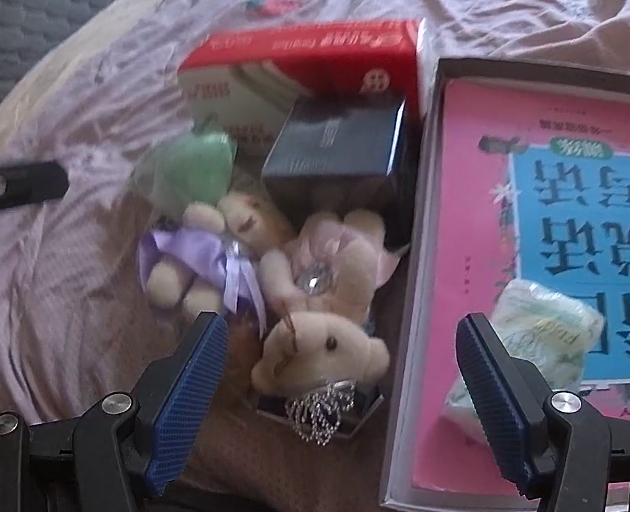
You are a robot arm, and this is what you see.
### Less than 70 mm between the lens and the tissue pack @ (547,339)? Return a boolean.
false

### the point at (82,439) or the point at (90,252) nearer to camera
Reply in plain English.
It's the point at (82,439).

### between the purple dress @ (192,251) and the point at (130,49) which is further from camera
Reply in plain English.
Looks like the point at (130,49).

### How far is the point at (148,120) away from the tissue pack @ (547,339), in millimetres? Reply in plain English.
roughly 382 mm

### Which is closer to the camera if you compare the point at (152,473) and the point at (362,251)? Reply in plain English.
The point at (152,473), by the look of it.

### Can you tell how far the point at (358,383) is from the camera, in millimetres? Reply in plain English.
Its depth is about 171 mm.

